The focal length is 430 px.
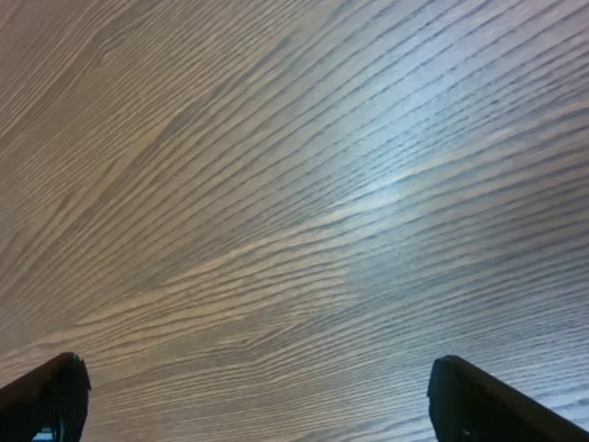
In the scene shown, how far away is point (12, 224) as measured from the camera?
1.457ft

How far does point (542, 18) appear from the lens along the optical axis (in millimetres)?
242

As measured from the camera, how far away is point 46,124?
395mm

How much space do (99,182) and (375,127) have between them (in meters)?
0.257

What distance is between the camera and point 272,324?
344mm

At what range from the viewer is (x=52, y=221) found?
418 millimetres

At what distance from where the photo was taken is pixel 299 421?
1.155 ft

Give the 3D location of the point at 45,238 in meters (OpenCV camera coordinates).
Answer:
(-0.266, 0.019, 0.428)

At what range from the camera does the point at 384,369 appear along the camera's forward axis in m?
0.315

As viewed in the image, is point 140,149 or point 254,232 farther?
point 140,149

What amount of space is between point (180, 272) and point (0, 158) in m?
0.254

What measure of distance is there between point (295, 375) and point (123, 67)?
29.6 cm

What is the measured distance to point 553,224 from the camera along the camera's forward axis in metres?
0.259

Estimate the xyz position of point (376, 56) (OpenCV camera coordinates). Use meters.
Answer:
(0.052, -0.105, 0.276)

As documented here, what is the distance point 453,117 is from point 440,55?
0.123ft

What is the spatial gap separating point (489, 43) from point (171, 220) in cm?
26.4

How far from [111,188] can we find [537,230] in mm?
336

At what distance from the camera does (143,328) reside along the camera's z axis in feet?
1.309

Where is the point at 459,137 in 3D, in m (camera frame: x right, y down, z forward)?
(0.100, -0.051, 0.268)

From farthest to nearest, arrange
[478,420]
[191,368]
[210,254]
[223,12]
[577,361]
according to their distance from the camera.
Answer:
[191,368], [210,254], [223,12], [577,361], [478,420]

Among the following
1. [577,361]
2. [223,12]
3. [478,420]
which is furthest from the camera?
[223,12]

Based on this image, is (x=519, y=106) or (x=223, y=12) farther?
(x=223, y=12)
